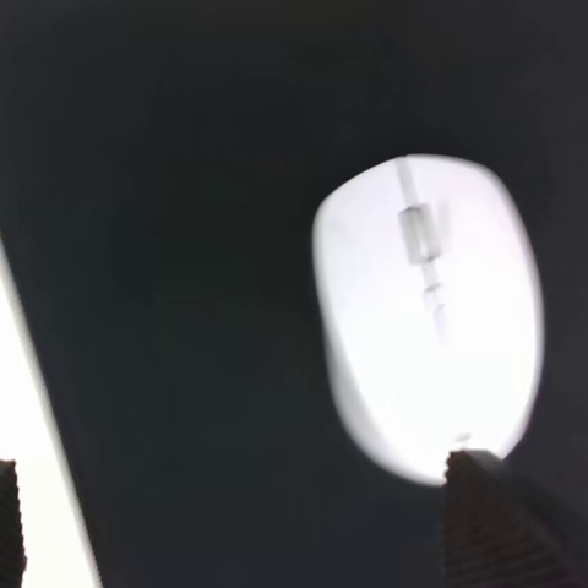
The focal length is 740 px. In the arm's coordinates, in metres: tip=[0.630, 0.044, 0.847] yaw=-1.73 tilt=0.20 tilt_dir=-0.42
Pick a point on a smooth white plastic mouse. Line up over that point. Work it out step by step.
Smooth white plastic mouse: pixel (428, 275)
Going straight down, the gripper lands at: (200, 317)
Offset right in the image ≈ 0.067 m
Offset up in the image ≈ 0.016 m
Image right, in the arm's axes = (cos(yaw), sin(yaw)) = (cos(-1.73), sin(-1.73)) = (-0.159, -0.987)
Image up, in the arm's axes = (-sin(yaw), cos(yaw)) = (0.987, -0.159)
Move = offset right × image right + offset up × image up = 0.067 × (-0.159, -0.987) + 0.016 × (0.987, -0.159) = (0.005, -0.069) m
New position = tip + move = (0.630, 0.044) + (0.005, -0.069) = (0.635, -0.025) m
Length of the move = √(0.005² + (-0.069)²) = 0.069 m
Already lined up (within 0.02 m)? 0.069 ≥ 0.02, so no
